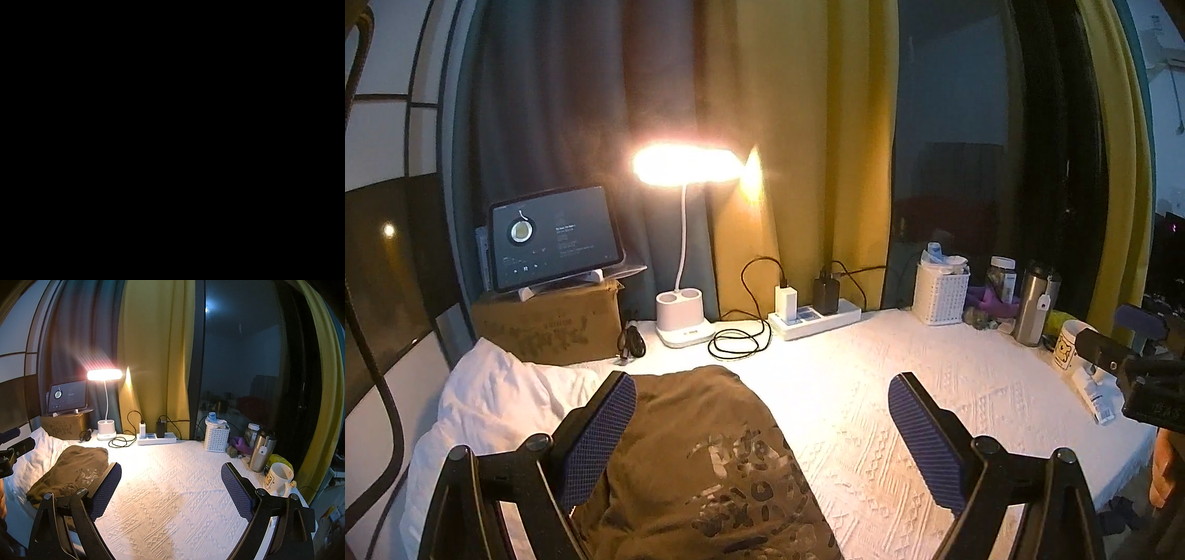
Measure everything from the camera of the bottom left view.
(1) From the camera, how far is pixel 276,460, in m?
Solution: 0.421 m
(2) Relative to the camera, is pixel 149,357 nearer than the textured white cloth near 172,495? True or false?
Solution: false
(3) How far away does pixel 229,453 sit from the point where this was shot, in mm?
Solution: 543 mm
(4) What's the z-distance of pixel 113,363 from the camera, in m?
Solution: 0.508 m
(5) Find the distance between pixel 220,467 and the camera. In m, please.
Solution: 0.473 m
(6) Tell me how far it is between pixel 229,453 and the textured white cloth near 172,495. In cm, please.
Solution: 32.8 cm
